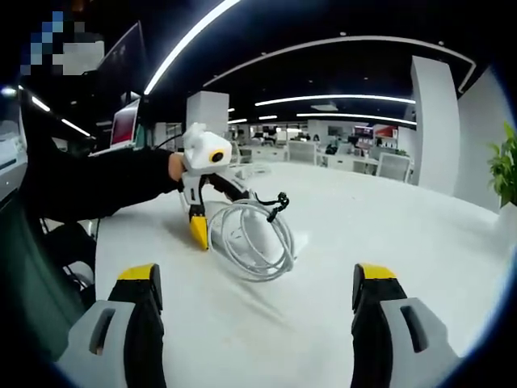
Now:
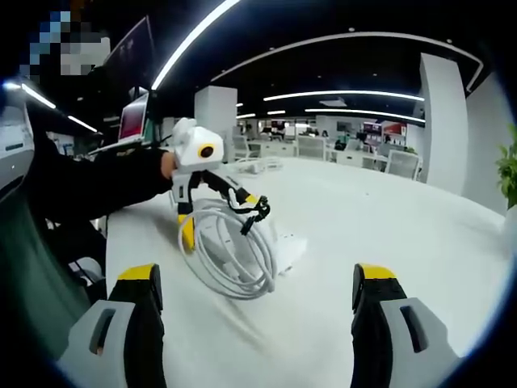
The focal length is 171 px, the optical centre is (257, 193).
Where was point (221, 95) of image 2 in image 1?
[213, 100]
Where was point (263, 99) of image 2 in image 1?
[255, 104]
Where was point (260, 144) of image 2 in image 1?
[251, 149]
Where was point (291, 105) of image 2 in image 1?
[282, 110]
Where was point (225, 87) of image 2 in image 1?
[217, 92]
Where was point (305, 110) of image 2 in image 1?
[297, 115]
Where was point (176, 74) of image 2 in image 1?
[169, 79]
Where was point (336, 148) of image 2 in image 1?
[327, 152]
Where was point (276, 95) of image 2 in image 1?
[268, 100]
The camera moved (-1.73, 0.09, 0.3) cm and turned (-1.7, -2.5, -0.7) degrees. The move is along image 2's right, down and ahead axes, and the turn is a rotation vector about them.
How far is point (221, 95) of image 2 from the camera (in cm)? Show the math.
Match in image 1: (213, 100)
Lens distortion: too large to triangulate
Depth by eye ≈ 456.5 cm
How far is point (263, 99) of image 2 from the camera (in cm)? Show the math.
Match in image 1: (255, 104)
Lens distortion: too large to triangulate
Depth by eye ≈ 491.0 cm
